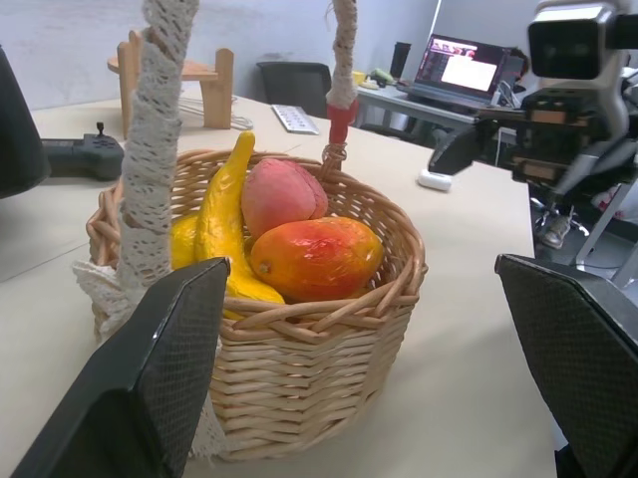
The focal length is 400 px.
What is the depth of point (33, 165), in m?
0.287
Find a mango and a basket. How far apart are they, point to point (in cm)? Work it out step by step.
Mango: at (320, 259), depth: about 20.2 cm
Basket: at (302, 367), depth: about 17.5 cm
Offset in the image plane: about 4.8 cm
Depth offset = 20.2 - 17.5 = 2.7 cm
Total distance = sqrt(offset in the image plane^2 + depth offset^2) = sqrt(4.8^2 + 2.7^2) = 5.5 cm
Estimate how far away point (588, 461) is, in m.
0.067
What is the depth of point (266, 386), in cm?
17.6
